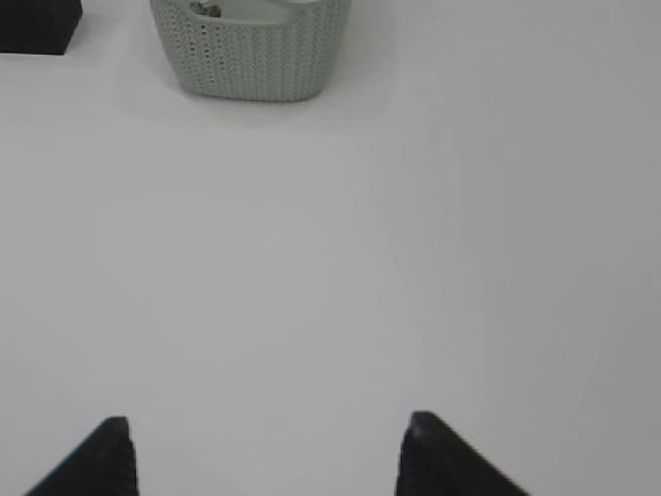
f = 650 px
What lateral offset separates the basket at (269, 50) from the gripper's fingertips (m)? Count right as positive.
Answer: 0.012
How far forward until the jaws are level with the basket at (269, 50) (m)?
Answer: 0.413
